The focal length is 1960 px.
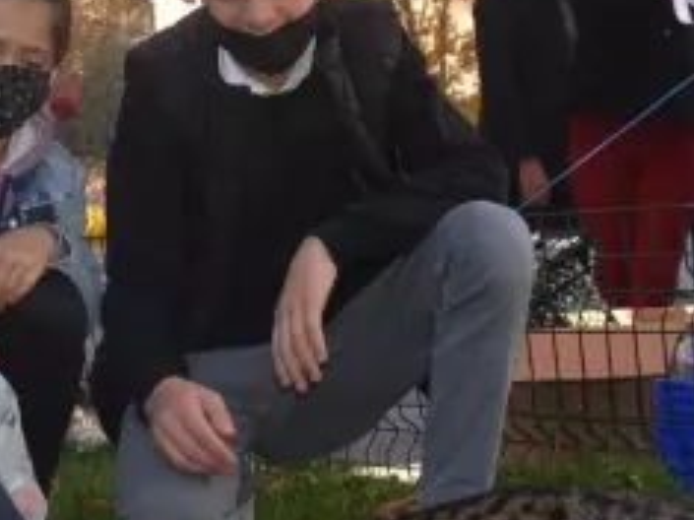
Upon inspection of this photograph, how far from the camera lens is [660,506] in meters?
3.15

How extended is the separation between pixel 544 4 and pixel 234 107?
3.37 meters

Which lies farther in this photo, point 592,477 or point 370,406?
point 592,477

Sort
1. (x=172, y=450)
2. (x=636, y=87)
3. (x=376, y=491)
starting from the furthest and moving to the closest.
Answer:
(x=636, y=87)
(x=376, y=491)
(x=172, y=450)

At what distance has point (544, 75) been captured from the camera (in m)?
7.62

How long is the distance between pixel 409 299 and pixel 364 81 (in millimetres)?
508

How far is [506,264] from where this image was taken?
423 centimetres

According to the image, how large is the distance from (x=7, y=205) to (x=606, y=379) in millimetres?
2354

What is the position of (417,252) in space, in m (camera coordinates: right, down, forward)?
(0.16, -0.02, 4.37)

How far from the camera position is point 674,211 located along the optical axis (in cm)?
683

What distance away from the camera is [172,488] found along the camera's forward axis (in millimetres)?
4347

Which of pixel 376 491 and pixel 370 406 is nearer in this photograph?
pixel 370 406

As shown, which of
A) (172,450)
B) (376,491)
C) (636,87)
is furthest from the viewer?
(636,87)

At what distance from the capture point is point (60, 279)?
4518 mm

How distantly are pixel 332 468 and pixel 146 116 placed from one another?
6.68 ft

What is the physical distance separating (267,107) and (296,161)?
139mm

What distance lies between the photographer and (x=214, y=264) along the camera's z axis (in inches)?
177

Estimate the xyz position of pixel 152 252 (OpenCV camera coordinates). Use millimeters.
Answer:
(-447, -17, 4467)

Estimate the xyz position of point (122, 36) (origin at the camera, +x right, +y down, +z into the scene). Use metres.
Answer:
(-3.22, -3.20, 28.01)

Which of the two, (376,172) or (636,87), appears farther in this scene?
(636,87)

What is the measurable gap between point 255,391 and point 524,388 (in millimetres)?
1898

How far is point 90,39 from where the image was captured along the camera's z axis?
27508 mm

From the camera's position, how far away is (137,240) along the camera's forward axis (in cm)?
447
